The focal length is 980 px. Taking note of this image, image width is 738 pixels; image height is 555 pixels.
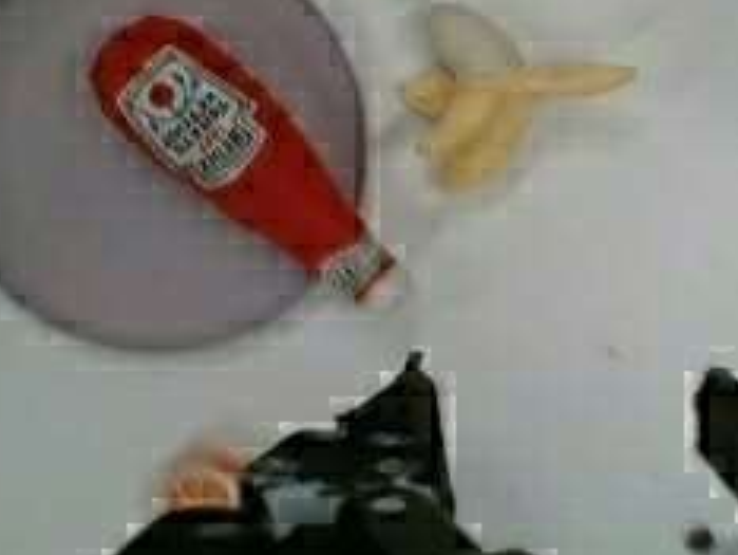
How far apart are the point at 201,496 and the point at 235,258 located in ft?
0.463

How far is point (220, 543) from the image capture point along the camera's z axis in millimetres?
102

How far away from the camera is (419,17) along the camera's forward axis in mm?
575

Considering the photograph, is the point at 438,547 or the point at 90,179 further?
the point at 90,179

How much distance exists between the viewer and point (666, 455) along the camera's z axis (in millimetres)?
584

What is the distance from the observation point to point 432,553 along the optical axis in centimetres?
9.8

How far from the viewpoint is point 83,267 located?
558 millimetres

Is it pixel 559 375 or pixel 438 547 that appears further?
pixel 559 375

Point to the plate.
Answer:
[30,229]

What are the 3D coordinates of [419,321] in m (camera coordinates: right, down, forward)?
(0.031, 0.027, 0.583)

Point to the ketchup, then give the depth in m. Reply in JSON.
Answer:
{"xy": [235, 150], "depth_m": 0.516}

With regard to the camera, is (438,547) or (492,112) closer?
(438,547)

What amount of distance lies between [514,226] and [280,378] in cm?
16.6

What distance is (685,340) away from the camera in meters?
0.583

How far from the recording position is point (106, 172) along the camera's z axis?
559mm

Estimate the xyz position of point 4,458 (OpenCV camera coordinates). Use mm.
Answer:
(-213, 105, 579)

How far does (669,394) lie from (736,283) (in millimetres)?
78

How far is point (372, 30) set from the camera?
1.892 ft

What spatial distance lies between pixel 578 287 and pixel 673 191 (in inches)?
3.16
